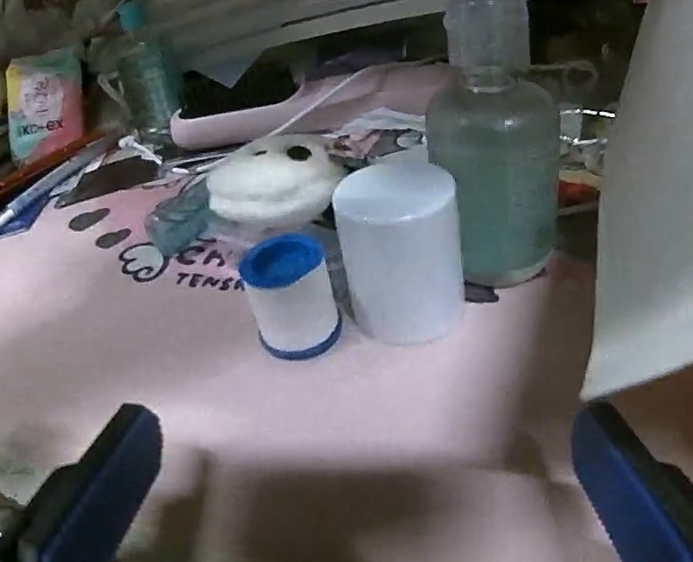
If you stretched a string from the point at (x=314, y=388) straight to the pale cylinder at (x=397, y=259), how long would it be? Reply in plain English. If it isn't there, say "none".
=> The real-world distance between the point at (x=314, y=388) and the pale cylinder at (x=397, y=259) is approximately 5.1 centimeters.
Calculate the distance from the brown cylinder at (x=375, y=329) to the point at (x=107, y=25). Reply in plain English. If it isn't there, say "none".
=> none
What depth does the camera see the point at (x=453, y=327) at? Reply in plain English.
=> From where the picture was taken, the point at (x=453, y=327) is about 18.4 centimeters away.
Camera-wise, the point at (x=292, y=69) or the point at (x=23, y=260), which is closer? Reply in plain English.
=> Of the two, the point at (x=292, y=69) and the point at (x=23, y=260), the one nearest the camera is the point at (x=23, y=260).
